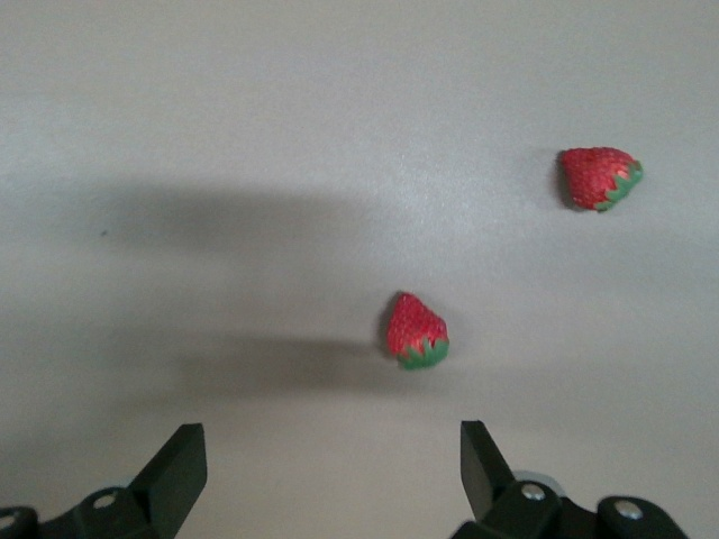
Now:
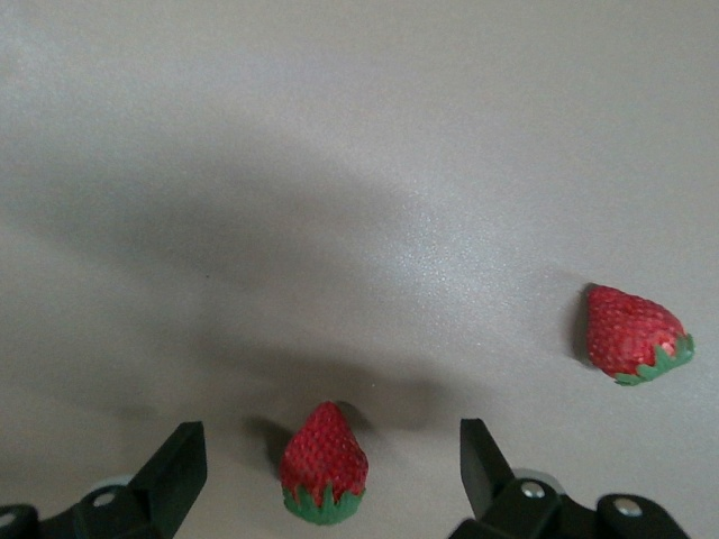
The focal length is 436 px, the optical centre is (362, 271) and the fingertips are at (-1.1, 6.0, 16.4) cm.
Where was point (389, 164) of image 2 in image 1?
[391, 116]
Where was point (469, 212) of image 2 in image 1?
[457, 130]
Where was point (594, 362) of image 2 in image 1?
[579, 203]
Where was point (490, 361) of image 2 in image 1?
[506, 230]
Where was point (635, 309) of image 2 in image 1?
[594, 156]
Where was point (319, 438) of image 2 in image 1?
[407, 315]
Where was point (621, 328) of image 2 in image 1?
[588, 172]
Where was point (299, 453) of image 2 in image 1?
[398, 329]
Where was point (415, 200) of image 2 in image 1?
[417, 135]
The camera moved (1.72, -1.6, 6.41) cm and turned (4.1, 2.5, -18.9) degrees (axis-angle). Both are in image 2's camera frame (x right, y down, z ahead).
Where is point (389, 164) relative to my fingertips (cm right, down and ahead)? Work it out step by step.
Same point in image 1: (391, 116)
Lens distortion: small
With the camera's turn undone = (391, 116) rotated by (-4.1, -2.5, 18.9) degrees = (414, 164)
Disparity in x = 414 − 389 = 25 px
Pixels from centre = 414 − 362 = 52 px
Depth = (focal length × move right − pixels from centre × move ahead) ÷ disparity = (436 × 1.72 − 52 × 6.41) ÷ 25 = (749.92 − 333.32) ÷ 25 = 416.6 ÷ 25 = 16.7 cm
Right of the camera = (x − centre x) × depth ÷ focal length = (389 − 362) × 16.7 ÷ 436 = 1.0 cm
Down from the camera = (y − centre y) × depth ÷ focal length = (164 − 271) × 16.7 ÷ 436 = -4.1 cm
From the fingertips = (right, down, depth) − fingertips = (1.0, -4.1, 16.7) − (-1.1, 6.0, 16.4) = (2.1, -10.1, 0.3) cm
If I closed now, would that point be between the fingertips? no
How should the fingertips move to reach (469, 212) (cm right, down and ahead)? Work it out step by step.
Same point in image 1: (457, 130)
Lens distortion: small
With the camera's turn undone = (457, 130) rotated by (-4.1, -2.5, 18.9) degrees = (470, 198)
Disparity in y = 198 − 212 = -14 px
Pixels from centre = 198 − 271 = -73 px
Depth = (focal length × move down − pixels from centre × move ahead) ÷ disparity = (436 × (-1.6) − (-73) × 6.41) ÷ (-14) = (-697.6 − (-467.93)) ÷ (-14) = -229.67 ÷ (-14) = 16.4 cm
Right of the camera = (x − centre x) × depth ÷ focal length = (469 − 362) × 16.4 ÷ 436 = 4.0 cm
Down from the camera = (y − centre y) × depth ÷ focal length = (212 − 271) × 16.4 ÷ 436 = -2.2 cm
From the fingertips = (right, down, depth) − fingertips = (4.0, -2.2, 16.4) − (-1.1, 6.0, 16.4) = (5.1, -8.2, 0.0) cm
If I closed now, would that point be between the fingertips? no
